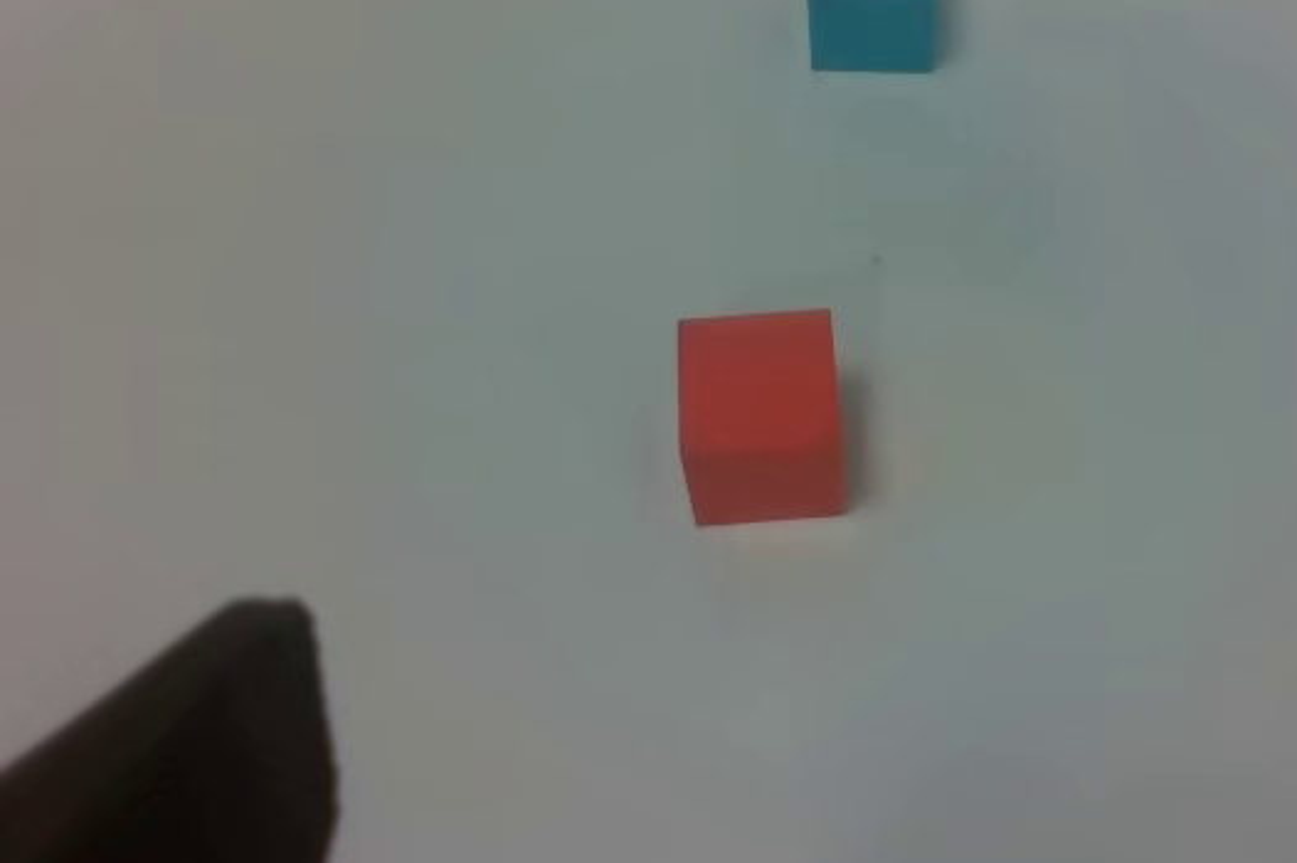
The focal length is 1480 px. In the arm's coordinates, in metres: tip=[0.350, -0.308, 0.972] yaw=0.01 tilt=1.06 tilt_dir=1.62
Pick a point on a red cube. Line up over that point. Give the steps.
Red cube: at (760, 415)
Going straight down, the gripper lands: below the image
Gap right in the image ~ -0.023 m
Gap up in the image ~ 0.153 m
Image right, in the arm's axes = (cos(yaw), sin(yaw)) = (cos(0.01), sin(0.01)) = (1.000, 0.010)
Image up, in the arm's axes = (-sin(yaw), cos(yaw)) = (-0.010, 1.000)
Move = gap right * image right + gap up * image up = -0.023 * (1.000, 0.010) + 0.153 * (-0.010, 1.000) = (-0.025, 0.153) m
New position = tip + move = (0.350, -0.308) + (-0.025, 0.153) = (0.325, -0.155) m
Distance to move = sqrt((-0.025)**2 + 0.153**2) = 0.155 m
Already lined up (within 0.02 m)? 0.155 >= 0.02, so no
